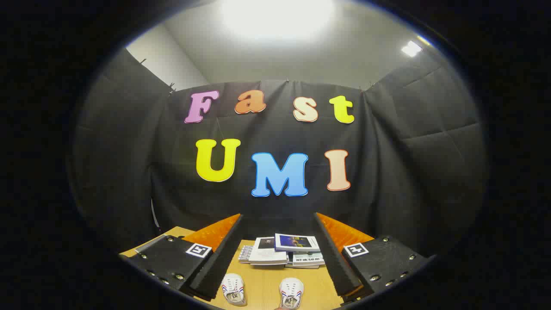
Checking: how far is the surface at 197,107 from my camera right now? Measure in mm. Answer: about 1007 mm
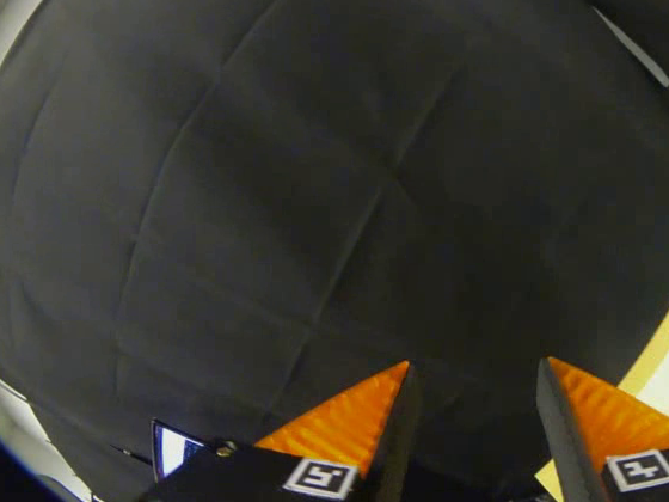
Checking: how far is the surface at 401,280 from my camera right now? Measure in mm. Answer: about 737 mm
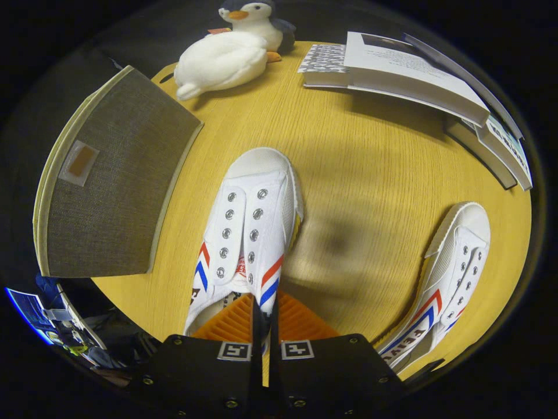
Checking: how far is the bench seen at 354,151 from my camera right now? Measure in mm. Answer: about 194 mm
